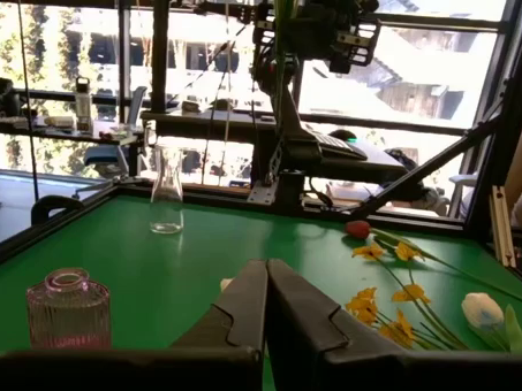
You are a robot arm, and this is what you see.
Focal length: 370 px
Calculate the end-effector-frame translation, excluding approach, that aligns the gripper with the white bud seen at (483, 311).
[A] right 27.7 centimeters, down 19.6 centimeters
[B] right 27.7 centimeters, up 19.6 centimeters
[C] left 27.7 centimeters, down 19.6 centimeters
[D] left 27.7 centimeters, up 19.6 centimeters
[A]

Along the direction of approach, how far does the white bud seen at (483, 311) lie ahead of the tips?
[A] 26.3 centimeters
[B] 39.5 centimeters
[A]

